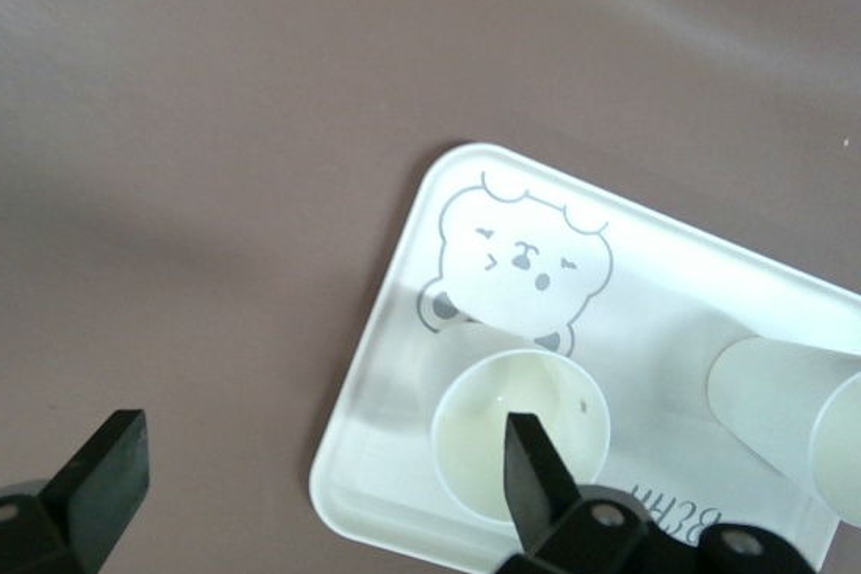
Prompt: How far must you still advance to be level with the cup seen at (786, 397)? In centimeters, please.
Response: about 12.4 centimeters

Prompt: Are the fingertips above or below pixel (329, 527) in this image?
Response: above

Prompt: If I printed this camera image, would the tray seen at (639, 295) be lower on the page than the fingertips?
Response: no

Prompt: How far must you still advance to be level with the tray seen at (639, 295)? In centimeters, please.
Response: about 17.5 centimeters

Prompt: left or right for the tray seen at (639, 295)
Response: right

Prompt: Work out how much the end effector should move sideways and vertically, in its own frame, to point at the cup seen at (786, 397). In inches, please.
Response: right 8.4 inches, down 1.4 inches

